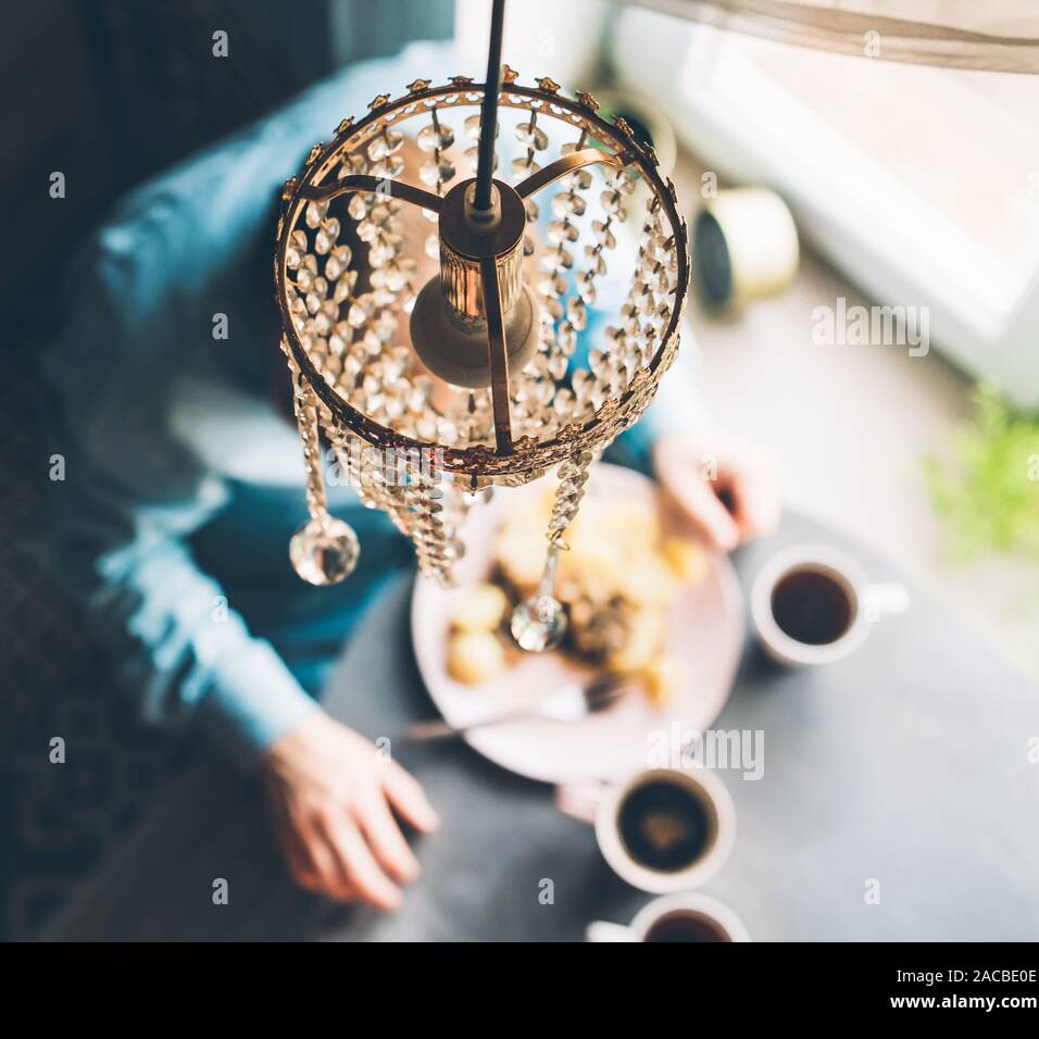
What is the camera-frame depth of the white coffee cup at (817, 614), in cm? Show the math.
Edges: (810, 545), (810, 667)
Real span across the view ~ 13.1 cm
Apparent span = 667 - 545 = 122 px
Focal length ~ 1110 px
Distance from the camera = focal length * real span / apparent span = 1110 * 13.1 / 122 = 119.2 cm
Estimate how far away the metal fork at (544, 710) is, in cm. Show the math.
Edges: (398, 740), (630, 681)
Real span across the view ~ 26.5 cm
Apparent span = sqrt((630 - 398)**2 + (740 - 681)**2) = 239 px
Distance from the camera = focal length * real span / apparent span = 1110 * 26.5 / 239 = 123.1 cm
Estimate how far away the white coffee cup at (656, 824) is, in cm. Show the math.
Edges: (593, 828), (736, 828)
Real span across the view ~ 14.4 cm
Apparent span = 736 - 593 = 143 px
Distance from the camera = focal length * real span / apparent span = 1110 * 14.4 / 143 = 111.8 cm
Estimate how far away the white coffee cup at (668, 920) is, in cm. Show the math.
Edges: (585, 931), (747, 929)
Real span across the view ~ 16.0 cm
Apparent span = sqrt((747 - 585)**2 + (931 - 929)**2) = 162 px
Distance from the camera = focal length * real span / apparent span = 1110 * 16.0 / 162 = 109.6 cm
